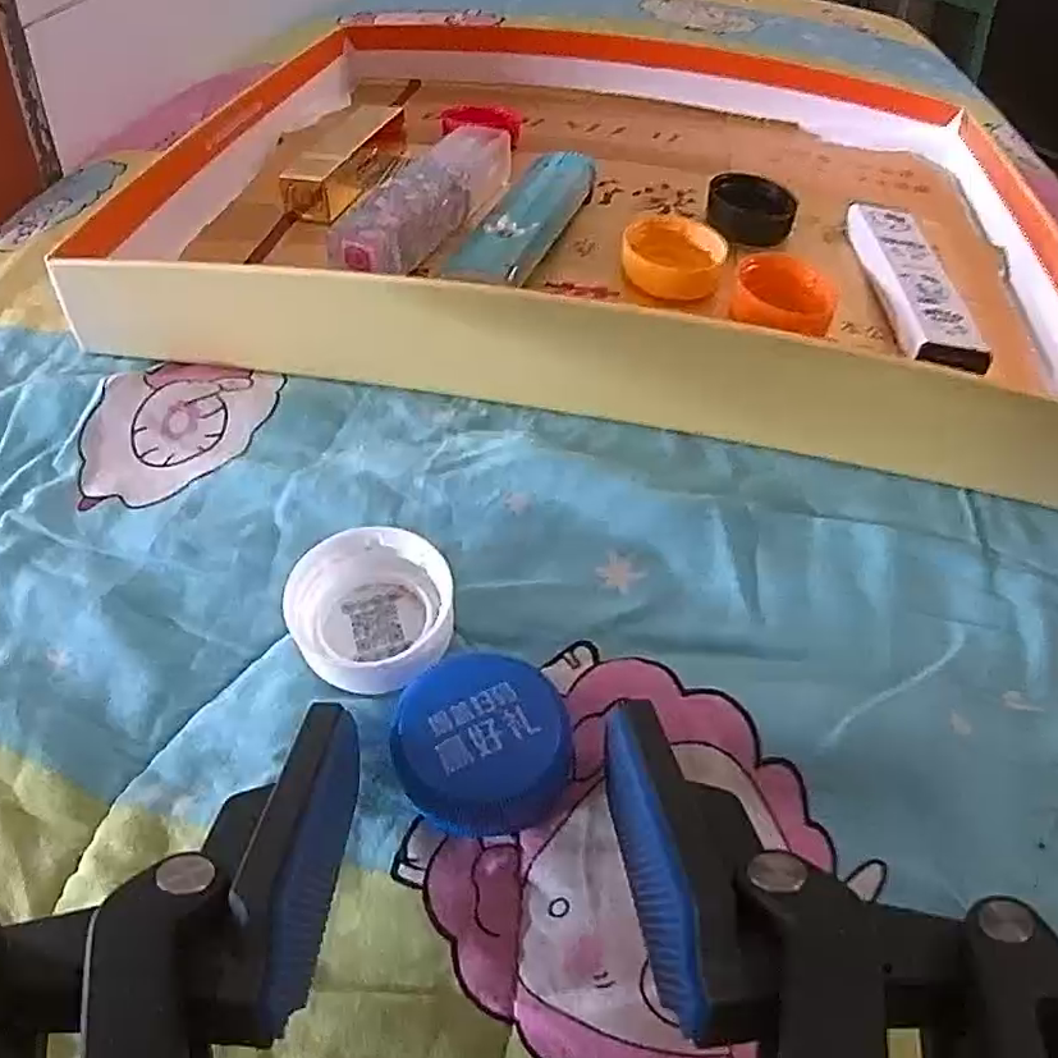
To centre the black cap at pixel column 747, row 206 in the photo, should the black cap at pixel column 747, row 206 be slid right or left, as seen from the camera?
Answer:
Left.
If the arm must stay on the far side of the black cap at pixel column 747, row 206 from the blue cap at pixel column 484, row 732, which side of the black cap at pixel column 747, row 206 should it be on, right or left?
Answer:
Right.
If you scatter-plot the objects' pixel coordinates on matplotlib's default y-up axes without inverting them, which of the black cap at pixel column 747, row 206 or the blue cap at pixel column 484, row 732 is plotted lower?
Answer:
The black cap.
